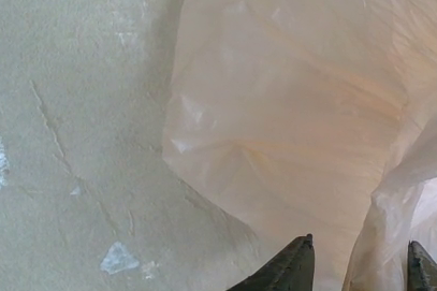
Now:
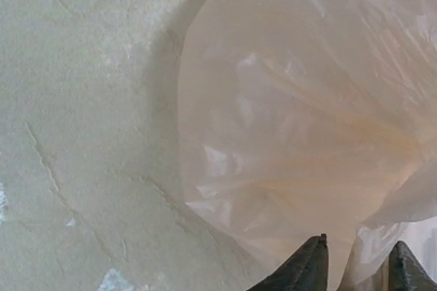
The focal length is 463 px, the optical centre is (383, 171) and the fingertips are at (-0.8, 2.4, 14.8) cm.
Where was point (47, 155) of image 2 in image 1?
[52, 117]
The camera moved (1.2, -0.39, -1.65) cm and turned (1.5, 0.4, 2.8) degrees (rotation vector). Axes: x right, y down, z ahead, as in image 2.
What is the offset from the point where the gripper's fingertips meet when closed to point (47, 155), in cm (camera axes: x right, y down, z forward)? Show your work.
Same point in image 1: (52, 117)
Lens distortion: small
With the camera's turn undone = (52, 117) rotated by (-1.5, -0.4, -2.8) degrees = (46, 145)
Disparity in y = 145 - 155 = -10 px
Pixels from centre = 145 - 171 = -26 px
Depth = (focal length * move down - pixels from centre * move ahead) / disparity = (463 * (-0.39) - (-26) * (-1.65)) / (-10) = (-180.57 - 42.9) / (-10) = -223.47 / (-10) = 22.3 cm
Right of the camera ≈ -16.4 cm
Down from the camera ≈ -0.8 cm
From the fingertips = (right, down, depth) - fingertips = (-16.4, -0.8, 22.3) - (-0.8, 2.4, 14.8) = (-15.6, -3.2, 7.5) cm
Would closing now pinch that exact spot? no
